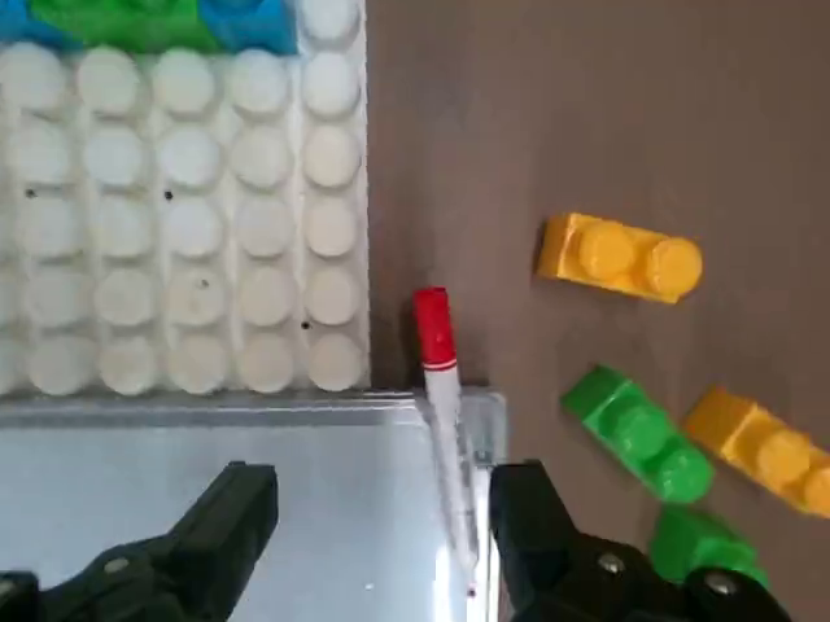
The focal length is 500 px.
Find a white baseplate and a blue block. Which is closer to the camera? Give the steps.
White baseplate: at (186, 245), depth ≈ 22.3 cm
Blue block: at (243, 25), depth ≈ 19.8 cm
Depths: 19.8 < 22.3
Closer to the camera: blue block
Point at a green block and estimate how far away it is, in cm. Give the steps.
Pixel: (636, 428)
Edges: (620, 459), (664, 413)
Span in pixels = √((664 - 620)² + (459 - 413)²) = 64 px
Real span ≈ 3.0 cm
Distance = focal length · real span / span in pixels = 500 · 3.0 / 64 = 23.4 cm
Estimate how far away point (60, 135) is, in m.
0.22
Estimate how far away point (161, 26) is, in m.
0.20
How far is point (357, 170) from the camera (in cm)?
22.8
